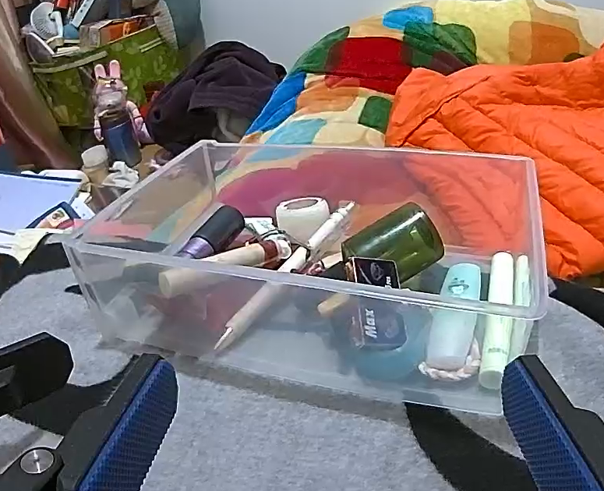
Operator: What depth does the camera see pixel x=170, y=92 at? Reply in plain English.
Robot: Roughly 1044 mm from the viewpoint.
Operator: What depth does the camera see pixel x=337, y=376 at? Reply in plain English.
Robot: Roughly 235 mm from the viewpoint.
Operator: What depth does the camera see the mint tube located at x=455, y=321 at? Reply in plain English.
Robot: Roughly 188 mm from the viewpoint.
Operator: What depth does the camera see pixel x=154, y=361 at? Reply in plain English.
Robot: Roughly 109 mm from the viewpoint.
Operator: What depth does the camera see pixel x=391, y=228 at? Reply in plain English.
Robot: Roughly 284 mm from the viewpoint.
